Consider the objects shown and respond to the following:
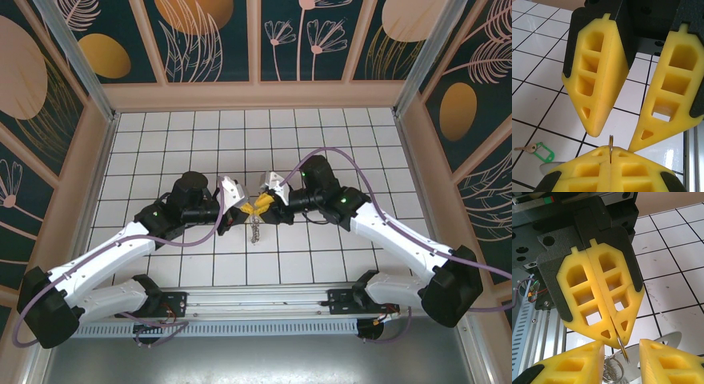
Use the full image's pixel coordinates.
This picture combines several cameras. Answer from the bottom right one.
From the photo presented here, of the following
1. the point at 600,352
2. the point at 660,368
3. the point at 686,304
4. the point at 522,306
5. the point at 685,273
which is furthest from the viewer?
the point at 522,306

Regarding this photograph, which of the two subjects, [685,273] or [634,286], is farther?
[685,273]

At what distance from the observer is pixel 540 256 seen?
0.276 ft

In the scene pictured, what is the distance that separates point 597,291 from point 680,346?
265 millimetres

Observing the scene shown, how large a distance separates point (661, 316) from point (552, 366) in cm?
29.9

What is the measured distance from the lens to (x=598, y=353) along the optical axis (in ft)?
0.243

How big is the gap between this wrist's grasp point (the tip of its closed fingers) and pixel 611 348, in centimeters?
23.5

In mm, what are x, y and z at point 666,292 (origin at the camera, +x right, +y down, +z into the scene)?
(138, 10, 364)

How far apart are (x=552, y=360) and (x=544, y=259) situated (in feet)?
0.161

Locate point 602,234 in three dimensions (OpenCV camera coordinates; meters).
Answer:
(-0.003, -0.030, 0.088)

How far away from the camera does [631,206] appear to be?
118 millimetres

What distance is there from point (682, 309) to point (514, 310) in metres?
0.419

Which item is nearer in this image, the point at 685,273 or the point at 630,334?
the point at 630,334

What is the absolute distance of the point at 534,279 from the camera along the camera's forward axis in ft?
1.612

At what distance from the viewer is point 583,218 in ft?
0.286

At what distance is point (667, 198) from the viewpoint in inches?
23.76

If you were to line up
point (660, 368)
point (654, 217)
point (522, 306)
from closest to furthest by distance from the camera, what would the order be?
point (660, 368) → point (522, 306) → point (654, 217)

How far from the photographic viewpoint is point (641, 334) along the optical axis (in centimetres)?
31.6

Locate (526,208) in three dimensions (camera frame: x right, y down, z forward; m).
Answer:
(-0.042, -0.041, 0.084)

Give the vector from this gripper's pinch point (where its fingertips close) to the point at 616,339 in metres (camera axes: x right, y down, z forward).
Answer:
(-0.003, -0.006, 0.000)

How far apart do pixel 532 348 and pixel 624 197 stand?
357 millimetres

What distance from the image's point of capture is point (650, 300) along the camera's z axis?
361 millimetres

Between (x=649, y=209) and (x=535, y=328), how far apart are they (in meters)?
0.571

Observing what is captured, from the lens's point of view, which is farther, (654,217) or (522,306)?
(654,217)

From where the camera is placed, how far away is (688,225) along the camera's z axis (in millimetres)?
500

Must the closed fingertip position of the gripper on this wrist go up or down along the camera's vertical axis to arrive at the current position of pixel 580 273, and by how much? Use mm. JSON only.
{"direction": "up", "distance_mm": 44}

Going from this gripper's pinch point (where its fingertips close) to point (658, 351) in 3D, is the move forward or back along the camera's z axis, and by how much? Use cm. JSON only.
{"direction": "back", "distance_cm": 2.1}
